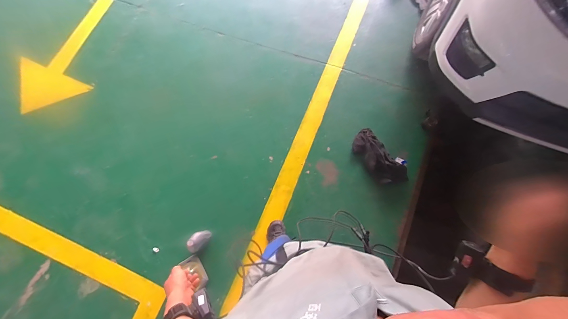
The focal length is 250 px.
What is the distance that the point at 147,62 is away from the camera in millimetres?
1790

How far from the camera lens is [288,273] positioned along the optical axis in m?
0.498

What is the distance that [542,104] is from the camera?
1.023m

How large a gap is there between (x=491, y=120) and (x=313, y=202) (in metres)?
1.027

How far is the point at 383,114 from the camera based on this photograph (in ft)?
5.739

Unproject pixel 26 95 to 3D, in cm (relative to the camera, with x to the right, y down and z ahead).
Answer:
(-172.9, -42.9, 164.9)

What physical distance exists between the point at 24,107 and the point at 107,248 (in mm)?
1110

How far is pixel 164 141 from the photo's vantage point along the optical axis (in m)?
1.533

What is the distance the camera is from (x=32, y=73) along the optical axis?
66.48 inches

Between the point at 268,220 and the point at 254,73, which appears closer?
the point at 268,220

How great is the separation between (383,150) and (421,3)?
122.1 centimetres

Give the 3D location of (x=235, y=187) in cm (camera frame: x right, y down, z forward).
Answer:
(-30.7, 18.0, 155.5)

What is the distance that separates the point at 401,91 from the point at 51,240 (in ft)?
7.827

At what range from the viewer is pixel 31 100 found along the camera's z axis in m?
1.634

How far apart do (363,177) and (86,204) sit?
170.1 cm

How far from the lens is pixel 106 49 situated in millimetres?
1808

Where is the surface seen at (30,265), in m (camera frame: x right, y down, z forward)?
(-1.473, 0.618, 1.431)

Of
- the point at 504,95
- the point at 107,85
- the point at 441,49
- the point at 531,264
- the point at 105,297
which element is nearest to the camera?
the point at 531,264

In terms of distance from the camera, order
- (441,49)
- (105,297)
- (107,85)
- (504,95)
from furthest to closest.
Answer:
(107,85) > (105,297) > (441,49) > (504,95)

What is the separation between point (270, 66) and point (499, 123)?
4.446 feet

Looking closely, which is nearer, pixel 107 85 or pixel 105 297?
pixel 105 297

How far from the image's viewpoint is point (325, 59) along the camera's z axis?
176.4 cm
